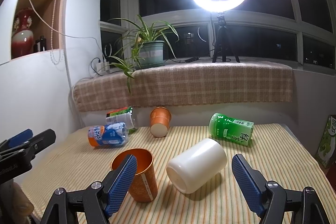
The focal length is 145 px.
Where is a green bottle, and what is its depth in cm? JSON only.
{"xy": [231, 129], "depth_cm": 35.4}
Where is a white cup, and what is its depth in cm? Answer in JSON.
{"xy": [196, 168], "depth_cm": 21.9}
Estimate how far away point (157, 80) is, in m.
0.471
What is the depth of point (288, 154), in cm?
28.4
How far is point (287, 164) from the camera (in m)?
0.259
